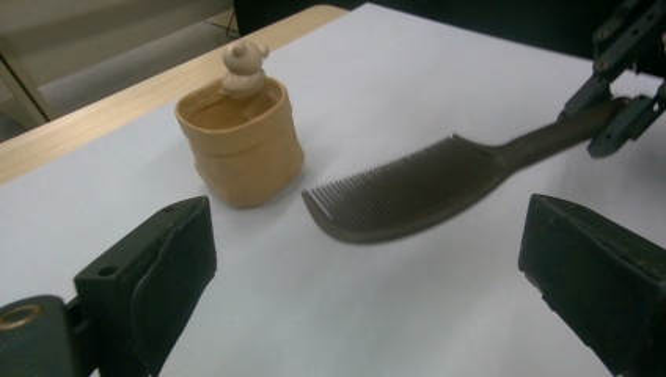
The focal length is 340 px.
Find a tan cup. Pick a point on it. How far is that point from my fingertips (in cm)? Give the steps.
Where the fingertips would meet: at (362, 211), depth: about 11.4 cm
Tan cup: at (239, 131), depth: about 21.2 cm
Forward = object depth - fingertip depth = 21.2 - 11.4 = 9.8 cm
Right of the fingertips: about -6.8 cm
Down from the fingertips: about -4.3 cm
Distance = sqrt(forward^2 + right^2 + down^2) = sqrt(9.8^2 + (-6.8)^2 + (-4.3)^2) = 12.7 cm
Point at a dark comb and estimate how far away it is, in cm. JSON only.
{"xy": [391, 200], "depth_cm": 17.0}
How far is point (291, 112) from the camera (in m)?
0.249
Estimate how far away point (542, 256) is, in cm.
8.4
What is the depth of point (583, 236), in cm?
7.2
